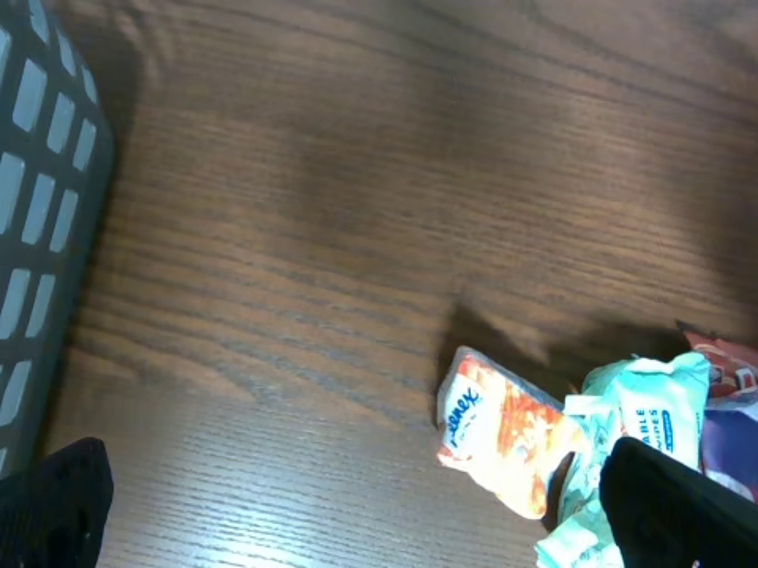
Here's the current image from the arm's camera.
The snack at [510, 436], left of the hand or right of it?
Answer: Right.
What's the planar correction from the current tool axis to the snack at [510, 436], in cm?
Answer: Right: 6.6 centimetres and down: 8.0 centimetres.
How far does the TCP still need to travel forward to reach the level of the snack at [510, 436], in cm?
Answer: ~9.5 centimetres.
